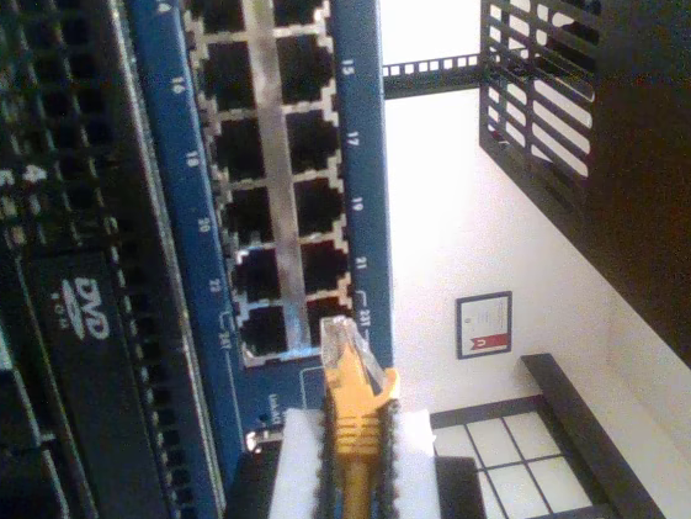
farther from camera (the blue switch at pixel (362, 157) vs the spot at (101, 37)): blue switch at pixel (362, 157)
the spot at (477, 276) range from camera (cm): 426.5
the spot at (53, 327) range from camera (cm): 15.2
